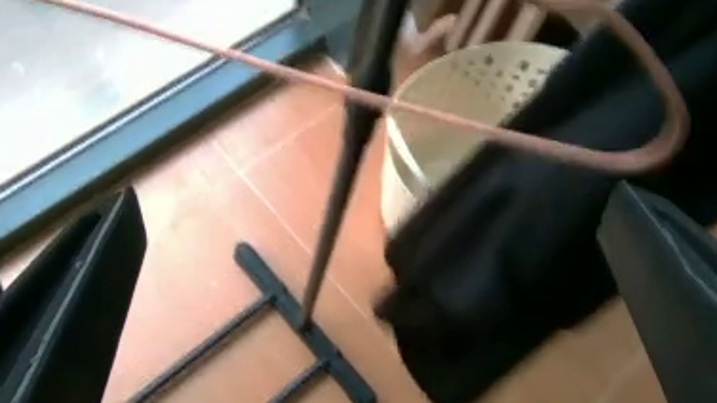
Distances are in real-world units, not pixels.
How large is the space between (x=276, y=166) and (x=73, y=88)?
42.6cm

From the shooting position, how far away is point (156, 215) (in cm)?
124.4

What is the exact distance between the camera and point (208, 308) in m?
1.17

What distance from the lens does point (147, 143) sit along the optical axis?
1273 mm

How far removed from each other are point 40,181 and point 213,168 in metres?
0.34

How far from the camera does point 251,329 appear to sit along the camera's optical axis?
116.7 centimetres

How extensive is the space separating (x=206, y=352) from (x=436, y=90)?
2.175ft

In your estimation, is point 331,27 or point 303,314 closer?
point 303,314

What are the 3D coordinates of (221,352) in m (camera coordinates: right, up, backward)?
(-0.257, -0.283, -1.137)

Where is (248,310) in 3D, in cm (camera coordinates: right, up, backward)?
(-21.2, -20.9, -117.1)

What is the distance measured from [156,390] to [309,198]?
486 mm

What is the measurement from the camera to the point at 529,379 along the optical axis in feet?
4.06

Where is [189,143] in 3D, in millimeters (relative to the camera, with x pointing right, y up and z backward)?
(-365, 124, -1326)

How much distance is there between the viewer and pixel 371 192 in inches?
53.78

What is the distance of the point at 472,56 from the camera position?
47.24 inches

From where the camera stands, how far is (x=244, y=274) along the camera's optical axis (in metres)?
1.22

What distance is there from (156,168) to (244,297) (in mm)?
341

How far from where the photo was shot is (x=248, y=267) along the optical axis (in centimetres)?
121.3

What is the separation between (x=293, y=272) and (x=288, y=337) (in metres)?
0.13

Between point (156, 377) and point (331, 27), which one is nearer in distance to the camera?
point (156, 377)
